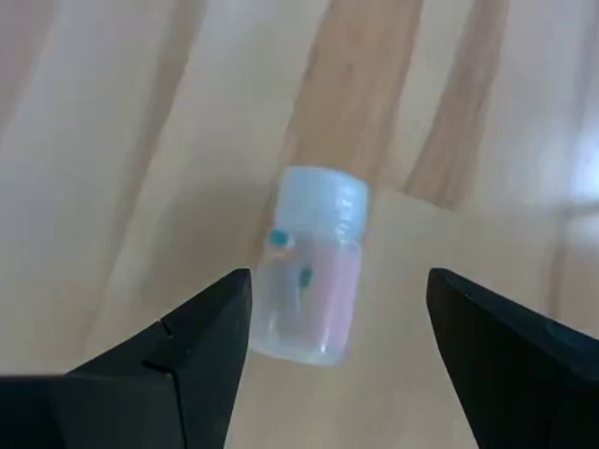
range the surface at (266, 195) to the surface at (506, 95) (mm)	126
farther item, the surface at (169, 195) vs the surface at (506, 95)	surface at (506, 95)
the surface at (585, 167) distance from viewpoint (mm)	198
